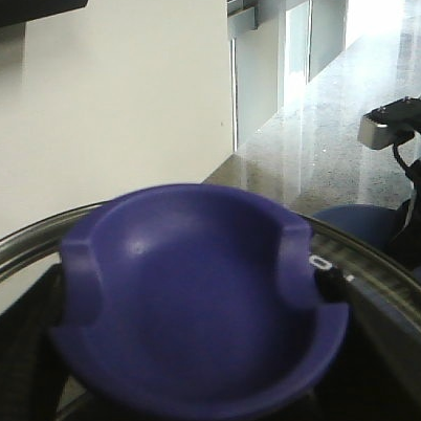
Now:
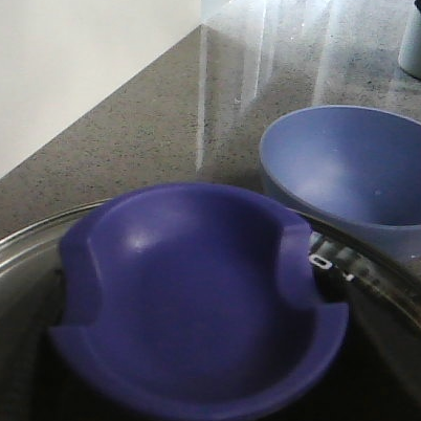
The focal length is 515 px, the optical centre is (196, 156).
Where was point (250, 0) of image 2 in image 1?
[277, 127]
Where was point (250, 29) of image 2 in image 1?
[276, 157]
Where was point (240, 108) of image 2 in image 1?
hidden
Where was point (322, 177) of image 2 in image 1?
hidden
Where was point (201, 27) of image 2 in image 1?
[232, 158]
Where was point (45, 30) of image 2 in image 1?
[99, 187]
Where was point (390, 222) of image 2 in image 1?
hidden
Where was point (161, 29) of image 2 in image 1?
[197, 165]
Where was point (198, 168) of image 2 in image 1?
hidden
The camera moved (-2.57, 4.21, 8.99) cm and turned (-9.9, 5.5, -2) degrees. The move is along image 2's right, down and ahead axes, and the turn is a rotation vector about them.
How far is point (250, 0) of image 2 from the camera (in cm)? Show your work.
In image 1: (277, 127)
Lens distortion: small
Corrected for the turn = (277, 127) rotated by (9.9, -5.5, 2) degrees = (231, 39)
Disparity in y = 39 - 0 = 39 px
Pixels from centre = 39 - 156 = -117 px
Depth = (focal length * move down - pixels from centre * move ahead) / disparity = (515 * 4.21 - (-117) * 8.99) / 39 = (2168.15 - (-1051.83)) / 39 = 3219.98 / 39 = 82.6 cm
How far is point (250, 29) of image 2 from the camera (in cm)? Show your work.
In image 1: (276, 157)
Lens distortion: small
Corrected for the turn = (276, 157) rotated by (9.9, -5.5, 2) degrees = (228, 70)
Disparity in y = 70 - 29 = 41 px
Pixels from centre = 70 - 156 = -86 px
Depth = (focal length * move down - pixels from centre * move ahead) / disparity = (515 * 4.21 - (-86) * 8.99) / 41 = (2168.15 - (-773.14)) / 41 = 2941.29 / 41 = 71.7 cm
